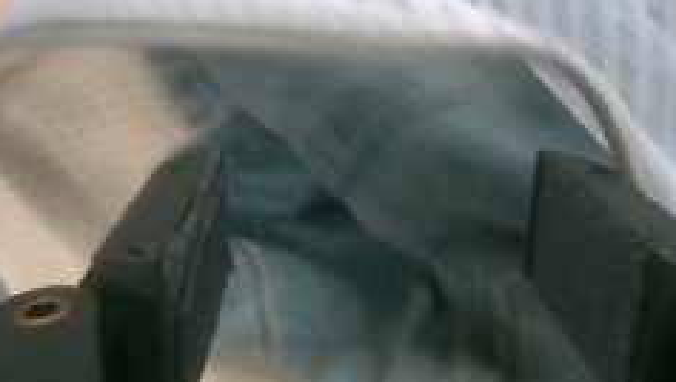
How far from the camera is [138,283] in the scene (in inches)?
2.72

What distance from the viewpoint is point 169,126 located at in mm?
203

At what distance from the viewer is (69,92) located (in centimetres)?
20.8

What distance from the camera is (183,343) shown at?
0.244ft

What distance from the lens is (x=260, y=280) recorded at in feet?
0.578

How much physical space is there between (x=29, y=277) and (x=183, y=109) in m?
0.070

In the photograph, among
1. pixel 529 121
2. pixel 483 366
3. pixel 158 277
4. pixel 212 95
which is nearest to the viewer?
pixel 158 277

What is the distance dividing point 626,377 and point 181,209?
2.28 inches

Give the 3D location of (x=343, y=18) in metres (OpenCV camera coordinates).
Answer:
(0.001, -0.030, 0.104)

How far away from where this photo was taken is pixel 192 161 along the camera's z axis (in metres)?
0.094

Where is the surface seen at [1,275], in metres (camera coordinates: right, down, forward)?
(-0.098, 0.025, 0.180)

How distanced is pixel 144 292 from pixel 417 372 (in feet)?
0.365

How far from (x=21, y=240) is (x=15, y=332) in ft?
0.451

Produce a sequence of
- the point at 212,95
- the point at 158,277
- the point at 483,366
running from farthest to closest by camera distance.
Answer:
1. the point at 212,95
2. the point at 483,366
3. the point at 158,277

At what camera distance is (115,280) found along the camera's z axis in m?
0.069

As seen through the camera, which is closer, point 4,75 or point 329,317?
point 329,317

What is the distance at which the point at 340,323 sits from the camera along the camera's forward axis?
17.2 centimetres

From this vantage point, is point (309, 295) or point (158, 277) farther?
point (309, 295)

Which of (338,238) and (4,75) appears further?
(4,75)

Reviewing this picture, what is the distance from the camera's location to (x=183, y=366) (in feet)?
0.244

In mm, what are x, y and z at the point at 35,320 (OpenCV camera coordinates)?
(-32, 14, 65)

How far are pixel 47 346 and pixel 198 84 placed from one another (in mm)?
156

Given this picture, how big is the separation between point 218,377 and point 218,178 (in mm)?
90
